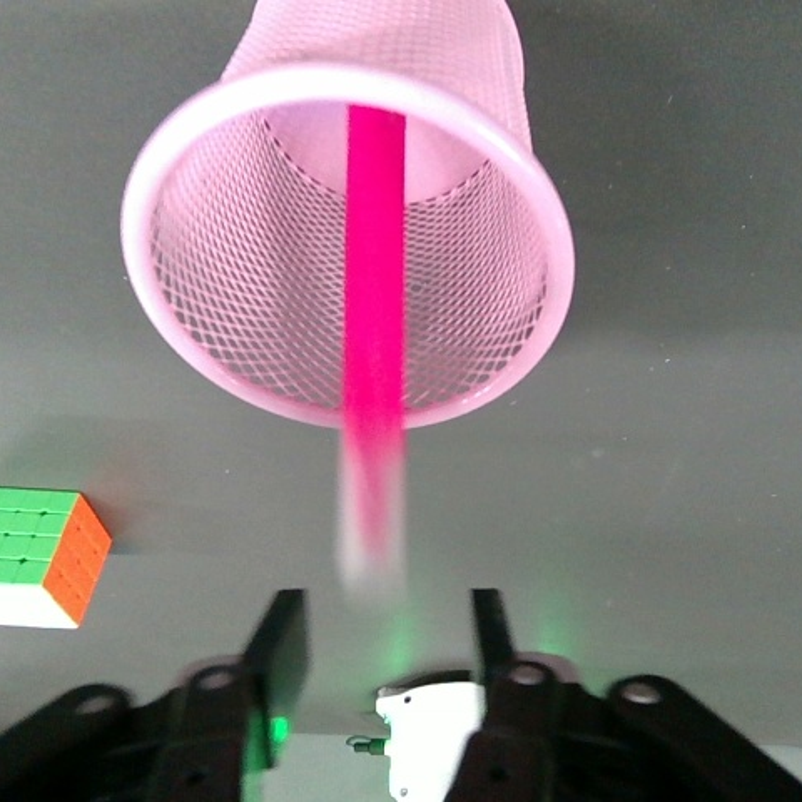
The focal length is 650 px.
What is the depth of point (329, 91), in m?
0.10
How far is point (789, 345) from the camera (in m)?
0.27
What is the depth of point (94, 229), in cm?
23.7
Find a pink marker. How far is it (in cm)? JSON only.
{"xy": [375, 296], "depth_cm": 13.5}
